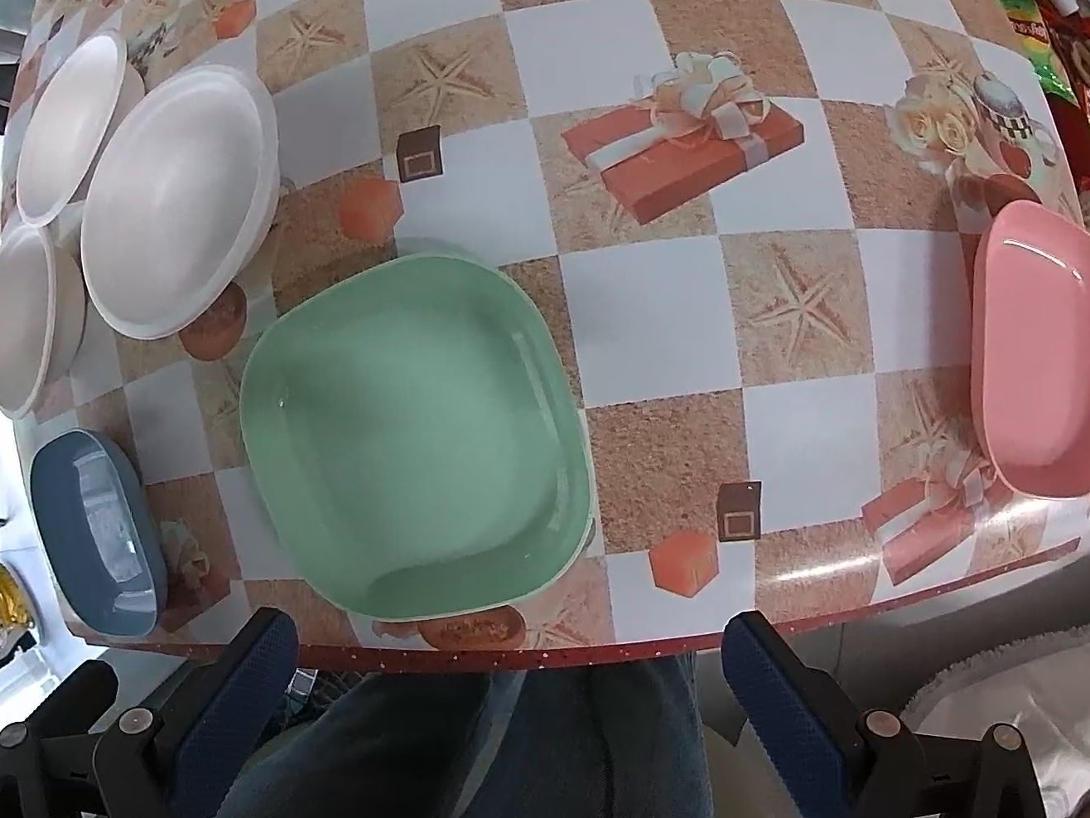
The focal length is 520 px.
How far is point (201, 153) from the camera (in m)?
0.205
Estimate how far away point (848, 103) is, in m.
0.150
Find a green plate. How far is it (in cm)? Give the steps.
Location: (414, 438)
Edges: (359, 275), (472, 610)
Size in pixels = sqrt((472 - 359)**2 + (610 - 275)**2) = 354 px
True size ~ 15.1 cm
Distance = focal length * true size / size in pixels = 520 * 15.1 / 354 = 22.2 cm
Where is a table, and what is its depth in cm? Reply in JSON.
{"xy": [668, 297], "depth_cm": 19.4}
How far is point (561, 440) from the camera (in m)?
0.214
